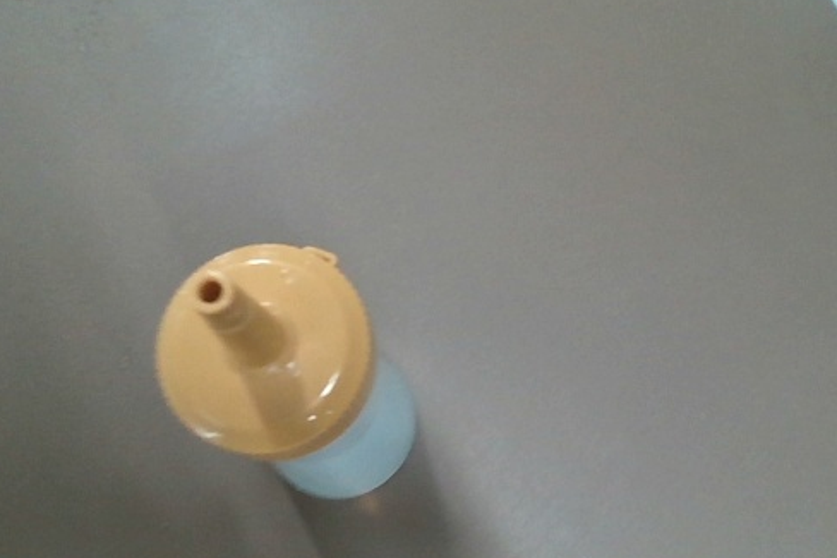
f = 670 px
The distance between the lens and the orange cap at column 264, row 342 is 16 centimetres.
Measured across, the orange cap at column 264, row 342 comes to 6 centimetres.
